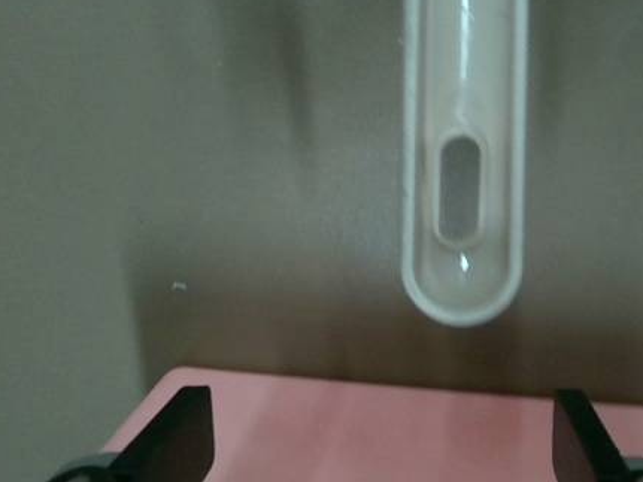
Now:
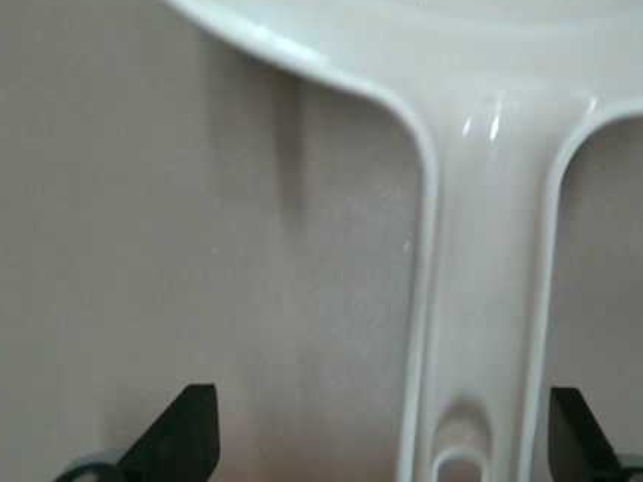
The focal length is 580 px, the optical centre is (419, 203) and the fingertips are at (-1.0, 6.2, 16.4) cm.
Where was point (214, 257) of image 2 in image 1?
[218, 72]
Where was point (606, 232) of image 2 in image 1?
[583, 9]
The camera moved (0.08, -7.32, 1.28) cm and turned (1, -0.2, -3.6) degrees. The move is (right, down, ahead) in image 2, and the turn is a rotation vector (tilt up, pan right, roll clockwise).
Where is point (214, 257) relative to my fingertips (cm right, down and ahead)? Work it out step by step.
In image 1: (218, 72)
Lens distortion: small
Without the rotation = (218, 72) rotated by (-1, 0.2, 3.6) degrees = (229, 71)
Shift in y = 71 - 257 = -186 px
Pixels from centre = 71 - 203 = -132 px
Depth = (focal length * move down - pixels from centre * move ahead) / shift = (580 * (-7.32) - (-132) * 1.28) / (-186) = (-4245.6 - (-168.96)) / (-186) = -4076.64 / (-186) = 21.9 cm
Right of the camera = (x - centre x) * depth / focal length = (214 - 419) * 21.9 / 580 = -7.7 cm
Down from the camera = (y - centre y) * depth / focal length = (257 - 203) * 21.9 / 580 = 2.0 cm
From the fingertips = (right, down, depth) - fingertips = (-7.7, 2.0, 21.9) - (-1.0, 6.2, 16.4) = (-6.7, -4.2, 5.5) cm
Between the fingers? no
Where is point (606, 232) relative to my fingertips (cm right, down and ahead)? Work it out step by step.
In image 1: (583, 9)
Lens distortion: small
Without the rotation = (583, 9) rotated by (-1, 0.2, 3.6) degrees = (596, 31)
Shift in y = 31 - 232 = -201 px
Pixels from centre = 31 - 203 = -172 px
Depth = (focal length * move down - pixels from centre * move ahead) / shift = (580 * (-7.32) - (-172) * 1.28) / (-201) = (-4245.6 - (-220.16)) / (-201) = -4025.44 / (-201) = 20.0 cm
Right of the camera = (x - centre x) * depth / focal length = (606 - 419) * 20.0 / 580 = 6.4 cm
Down from the camera = (y - centre y) * depth / focal length = (232 - 203) * 20.0 / 580 = 1.0 cm
From the fingertips = (right, down, depth) - fingertips = (6.4, 1.0, 20.0) - (-1.0, 6.2, 16.4) = (7.4, -5.2, 3.6) cm
Between the fingers? no
